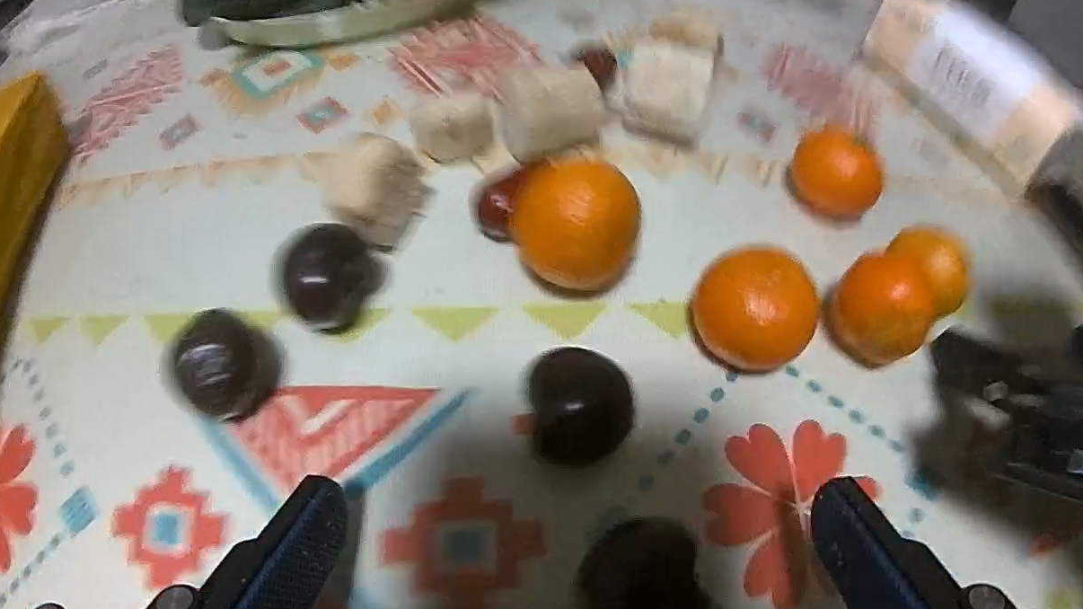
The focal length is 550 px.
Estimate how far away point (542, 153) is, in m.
0.18
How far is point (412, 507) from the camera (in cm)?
11.7
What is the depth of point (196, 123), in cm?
18.3
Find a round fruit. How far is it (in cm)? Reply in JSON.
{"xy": [756, 300], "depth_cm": 13.2}
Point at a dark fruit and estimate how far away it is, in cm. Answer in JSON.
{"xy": [637, 584], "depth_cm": 9.5}
